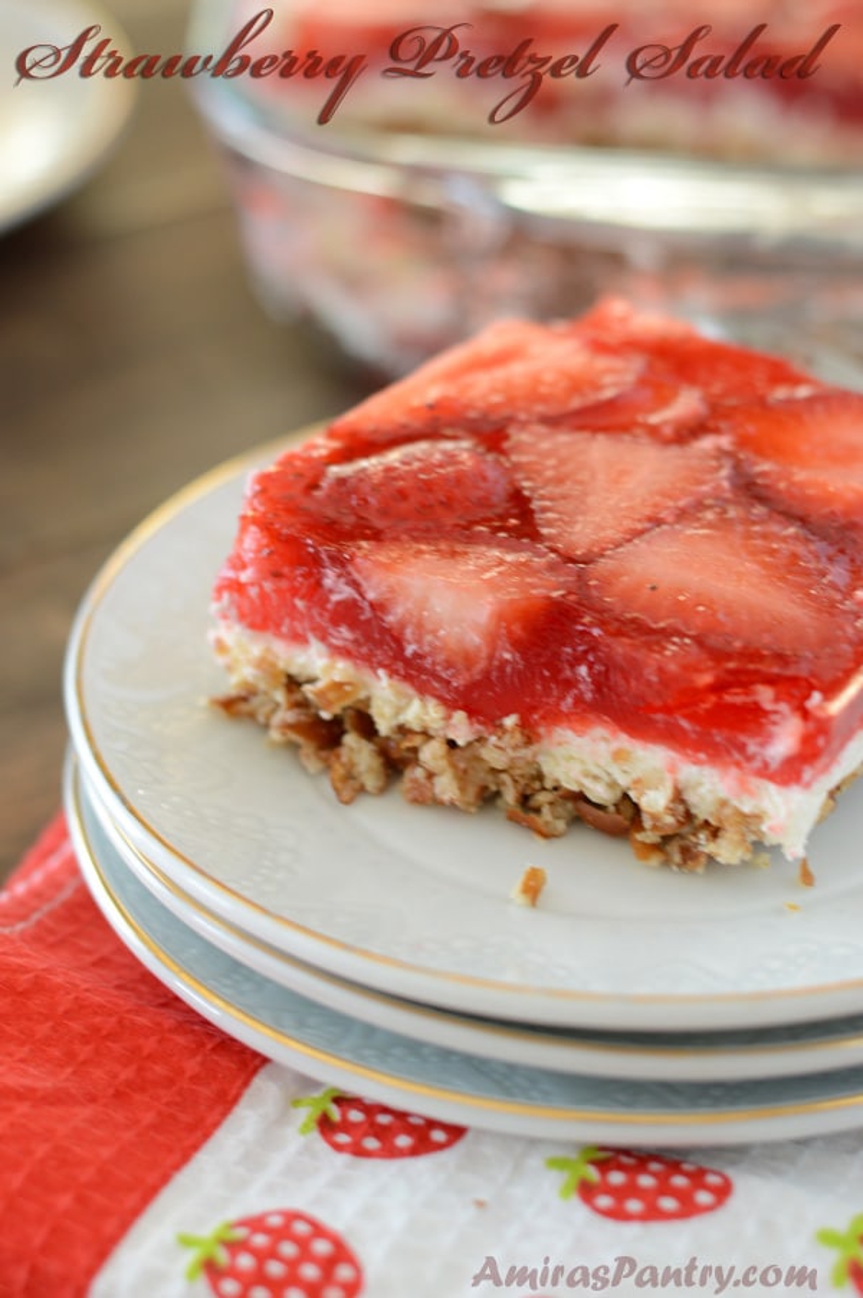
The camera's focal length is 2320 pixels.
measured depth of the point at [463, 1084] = 21.3 cm
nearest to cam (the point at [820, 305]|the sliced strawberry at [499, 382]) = The sliced strawberry at [499, 382]
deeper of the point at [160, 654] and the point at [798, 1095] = The point at [160, 654]
